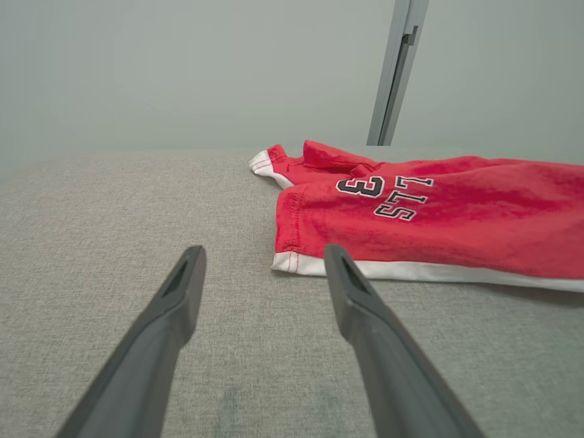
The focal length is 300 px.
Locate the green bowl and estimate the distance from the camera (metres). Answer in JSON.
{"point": null, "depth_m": null}
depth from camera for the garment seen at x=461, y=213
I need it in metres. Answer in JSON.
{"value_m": 0.220}
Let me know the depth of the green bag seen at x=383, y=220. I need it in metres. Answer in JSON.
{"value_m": null}
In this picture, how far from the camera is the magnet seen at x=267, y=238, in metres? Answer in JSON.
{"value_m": null}
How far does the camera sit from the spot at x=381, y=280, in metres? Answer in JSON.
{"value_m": 0.212}
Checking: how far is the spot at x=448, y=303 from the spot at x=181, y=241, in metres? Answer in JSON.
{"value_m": 0.198}
